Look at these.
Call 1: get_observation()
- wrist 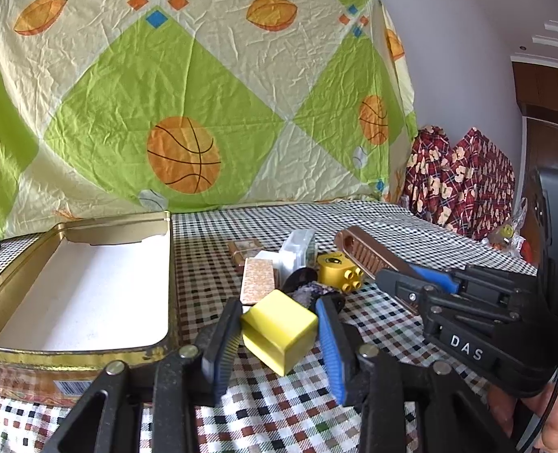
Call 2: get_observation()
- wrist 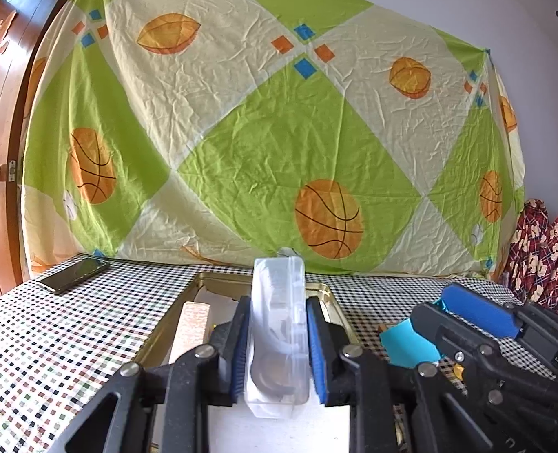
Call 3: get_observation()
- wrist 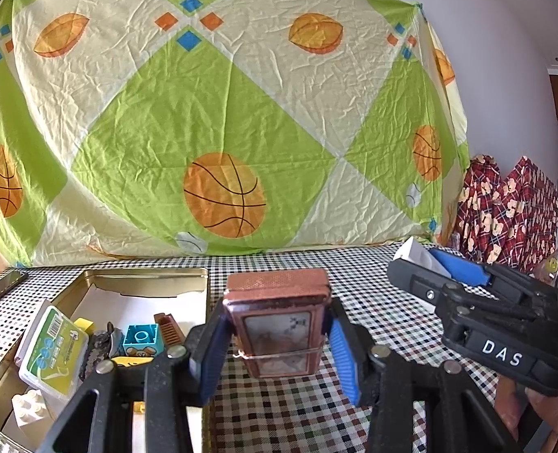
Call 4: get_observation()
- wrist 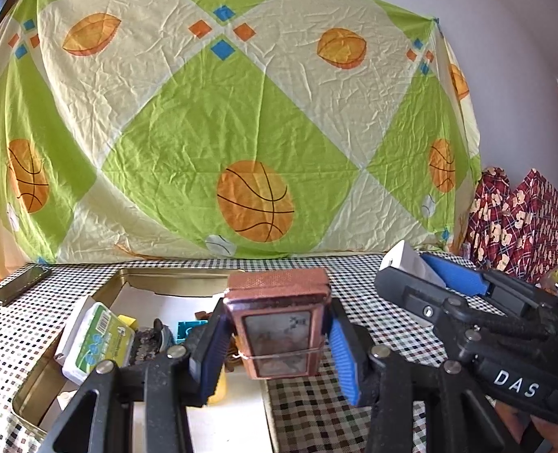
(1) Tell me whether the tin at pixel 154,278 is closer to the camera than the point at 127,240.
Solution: Yep.
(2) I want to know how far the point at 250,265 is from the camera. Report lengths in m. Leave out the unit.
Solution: 0.50
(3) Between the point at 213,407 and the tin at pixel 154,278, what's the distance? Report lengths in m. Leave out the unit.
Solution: 0.23
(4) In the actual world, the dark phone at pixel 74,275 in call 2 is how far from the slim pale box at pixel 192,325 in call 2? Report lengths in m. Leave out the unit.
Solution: 0.34
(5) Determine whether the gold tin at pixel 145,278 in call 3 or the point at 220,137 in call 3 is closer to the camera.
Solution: gold tin at pixel 145,278 in call 3
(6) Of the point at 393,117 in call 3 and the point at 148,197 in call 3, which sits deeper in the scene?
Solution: point at 393,117 in call 3
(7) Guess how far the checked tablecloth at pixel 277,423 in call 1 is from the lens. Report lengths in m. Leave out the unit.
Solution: 0.11
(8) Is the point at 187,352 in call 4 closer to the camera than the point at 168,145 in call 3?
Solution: Yep.
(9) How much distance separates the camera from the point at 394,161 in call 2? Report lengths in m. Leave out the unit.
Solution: 0.50
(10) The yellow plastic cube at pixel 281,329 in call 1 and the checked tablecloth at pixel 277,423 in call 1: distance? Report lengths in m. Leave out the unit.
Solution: 0.07
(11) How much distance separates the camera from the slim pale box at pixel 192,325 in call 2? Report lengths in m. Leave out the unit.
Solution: 0.19
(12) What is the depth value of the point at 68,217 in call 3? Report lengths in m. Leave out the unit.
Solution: 0.36
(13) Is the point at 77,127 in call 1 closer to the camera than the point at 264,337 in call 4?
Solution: Nope.
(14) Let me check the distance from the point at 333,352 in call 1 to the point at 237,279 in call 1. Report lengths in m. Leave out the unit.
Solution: 0.20
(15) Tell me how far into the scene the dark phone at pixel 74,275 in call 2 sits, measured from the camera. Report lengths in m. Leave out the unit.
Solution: 0.34
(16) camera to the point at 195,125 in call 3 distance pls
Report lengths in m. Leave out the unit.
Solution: 0.40
